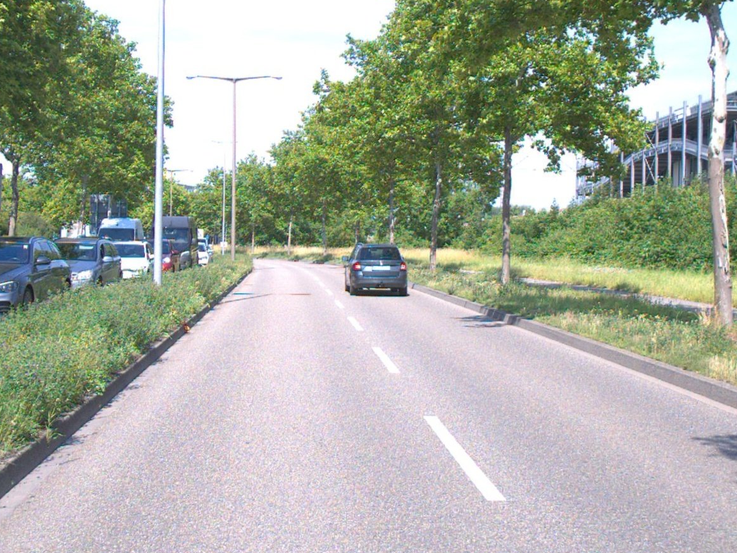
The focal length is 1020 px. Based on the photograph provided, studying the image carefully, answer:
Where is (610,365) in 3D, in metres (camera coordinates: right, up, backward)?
(3.13, -1.10, -13.49)

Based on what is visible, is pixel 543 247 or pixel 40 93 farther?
pixel 543 247

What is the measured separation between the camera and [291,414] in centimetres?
940

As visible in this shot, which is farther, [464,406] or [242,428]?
[464,406]

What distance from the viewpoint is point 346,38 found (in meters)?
43.7

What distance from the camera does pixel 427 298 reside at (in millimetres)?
29231

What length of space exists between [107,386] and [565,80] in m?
19.3

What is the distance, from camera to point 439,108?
135 feet

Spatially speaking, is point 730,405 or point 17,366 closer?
point 17,366

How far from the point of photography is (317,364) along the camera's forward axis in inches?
526

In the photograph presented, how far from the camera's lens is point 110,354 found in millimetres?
10360

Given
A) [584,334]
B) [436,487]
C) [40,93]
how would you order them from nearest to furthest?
[436,487], [584,334], [40,93]

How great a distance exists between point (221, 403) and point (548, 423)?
10.3 feet

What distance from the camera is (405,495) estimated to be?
21.4 ft

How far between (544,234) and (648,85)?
4331 centimetres

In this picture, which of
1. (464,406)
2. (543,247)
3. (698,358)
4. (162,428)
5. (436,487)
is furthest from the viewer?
(543,247)

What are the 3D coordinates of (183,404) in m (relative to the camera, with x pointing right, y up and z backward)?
(-1.81, -1.19, -9.96)

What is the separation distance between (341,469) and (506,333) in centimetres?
1134

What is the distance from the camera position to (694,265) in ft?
135

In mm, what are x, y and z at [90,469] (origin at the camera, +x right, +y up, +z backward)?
(-1930, -1276, -7063)

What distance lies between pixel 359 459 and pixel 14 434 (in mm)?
2421

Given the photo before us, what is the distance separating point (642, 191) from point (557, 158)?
98.3 feet

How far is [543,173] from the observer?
2811 cm
